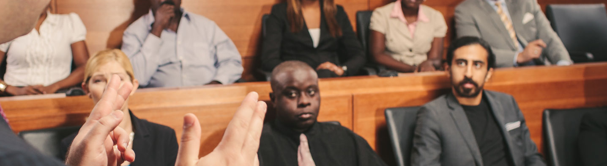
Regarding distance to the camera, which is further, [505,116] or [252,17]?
[252,17]

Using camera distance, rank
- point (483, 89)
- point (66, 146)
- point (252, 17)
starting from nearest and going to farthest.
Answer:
point (66, 146) < point (483, 89) < point (252, 17)

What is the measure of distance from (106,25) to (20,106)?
145cm

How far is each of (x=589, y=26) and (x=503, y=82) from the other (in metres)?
1.73

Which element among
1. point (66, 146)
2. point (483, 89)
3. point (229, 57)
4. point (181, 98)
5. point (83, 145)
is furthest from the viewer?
point (229, 57)

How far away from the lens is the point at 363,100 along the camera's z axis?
87.8 inches

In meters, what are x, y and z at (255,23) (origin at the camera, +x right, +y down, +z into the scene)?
(-0.35, -0.43, 3.47)

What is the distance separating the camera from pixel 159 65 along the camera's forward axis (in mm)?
2704

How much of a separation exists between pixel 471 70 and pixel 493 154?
0.37 metres

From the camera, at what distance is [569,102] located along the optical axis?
2.61 meters

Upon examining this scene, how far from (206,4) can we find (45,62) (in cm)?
116

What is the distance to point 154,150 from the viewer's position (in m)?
1.63

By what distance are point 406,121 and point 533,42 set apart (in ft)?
4.33

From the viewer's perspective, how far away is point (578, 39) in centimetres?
373

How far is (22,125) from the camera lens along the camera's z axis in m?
1.76

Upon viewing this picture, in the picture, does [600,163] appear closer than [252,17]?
Yes

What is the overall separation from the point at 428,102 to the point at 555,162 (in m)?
0.71

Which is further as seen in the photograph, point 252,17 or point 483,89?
point 252,17

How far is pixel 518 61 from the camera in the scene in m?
3.11

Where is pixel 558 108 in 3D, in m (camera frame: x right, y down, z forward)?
(1.29, 0.13, 2.59)

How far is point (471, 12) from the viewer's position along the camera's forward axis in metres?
3.34

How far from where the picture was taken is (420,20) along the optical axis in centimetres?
333

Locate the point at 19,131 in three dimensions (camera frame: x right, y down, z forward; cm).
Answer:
(-105, 18, 172)
